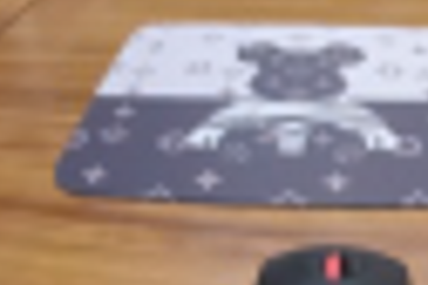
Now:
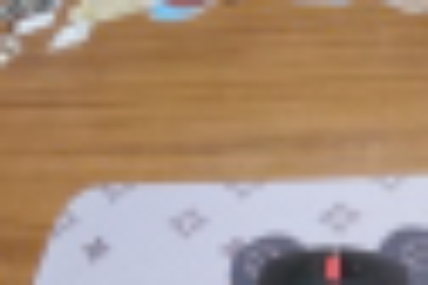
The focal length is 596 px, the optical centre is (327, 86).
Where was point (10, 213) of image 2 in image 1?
[97, 37]
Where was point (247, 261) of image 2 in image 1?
[246, 52]
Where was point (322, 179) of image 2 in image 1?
[292, 27]
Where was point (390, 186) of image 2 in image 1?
[330, 30]
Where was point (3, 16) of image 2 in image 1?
out of view
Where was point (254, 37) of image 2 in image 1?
out of view
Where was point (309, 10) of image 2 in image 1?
out of view
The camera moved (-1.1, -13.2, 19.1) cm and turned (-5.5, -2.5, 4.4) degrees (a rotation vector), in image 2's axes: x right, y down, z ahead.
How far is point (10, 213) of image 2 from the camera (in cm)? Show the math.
In image 1: (97, 37)
Lens distortion: too large to triangulate
Depth ≈ 26.0 cm
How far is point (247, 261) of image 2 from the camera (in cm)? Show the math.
In image 1: (246, 52)
Lens distortion: too large to triangulate
Depth ≈ 23.2 cm
